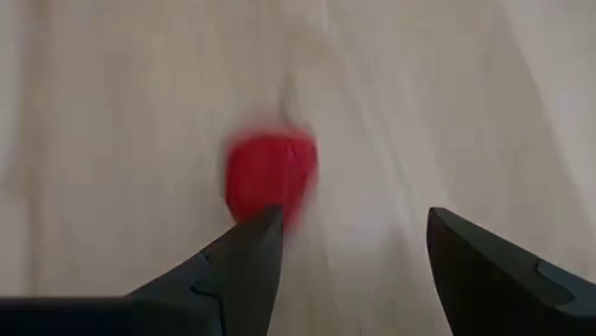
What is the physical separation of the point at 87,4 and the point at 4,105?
2.07 inches

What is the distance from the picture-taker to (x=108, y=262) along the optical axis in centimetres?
13.5

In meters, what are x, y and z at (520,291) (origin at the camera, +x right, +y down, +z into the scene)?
(0.038, 0.021, 0.063)

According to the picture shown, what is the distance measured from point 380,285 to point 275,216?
0.181ft

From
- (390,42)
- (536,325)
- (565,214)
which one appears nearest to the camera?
(536,325)

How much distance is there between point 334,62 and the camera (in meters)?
0.154

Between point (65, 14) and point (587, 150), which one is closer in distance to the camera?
point (587, 150)

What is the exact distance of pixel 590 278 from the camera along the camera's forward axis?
12.7 cm

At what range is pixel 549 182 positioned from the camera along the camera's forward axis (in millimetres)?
137

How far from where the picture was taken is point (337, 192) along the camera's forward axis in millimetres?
139

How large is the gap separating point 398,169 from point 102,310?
11.9 cm

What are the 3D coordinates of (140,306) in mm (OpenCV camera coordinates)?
(-15, 13, 38)

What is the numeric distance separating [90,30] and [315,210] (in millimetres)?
120

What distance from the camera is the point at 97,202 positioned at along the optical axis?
0.141 m

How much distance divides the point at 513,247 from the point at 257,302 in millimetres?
54

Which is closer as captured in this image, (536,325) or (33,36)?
(536,325)

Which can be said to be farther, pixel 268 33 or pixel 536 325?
pixel 268 33

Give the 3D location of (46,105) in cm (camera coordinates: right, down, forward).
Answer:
(-9.7, -2.4, 15.3)

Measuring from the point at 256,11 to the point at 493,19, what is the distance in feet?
0.335

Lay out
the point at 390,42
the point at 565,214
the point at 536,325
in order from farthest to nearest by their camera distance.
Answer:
the point at 390,42
the point at 565,214
the point at 536,325

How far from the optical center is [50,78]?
0.512 feet

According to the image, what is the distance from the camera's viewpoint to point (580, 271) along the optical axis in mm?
128

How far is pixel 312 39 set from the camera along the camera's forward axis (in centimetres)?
15.7
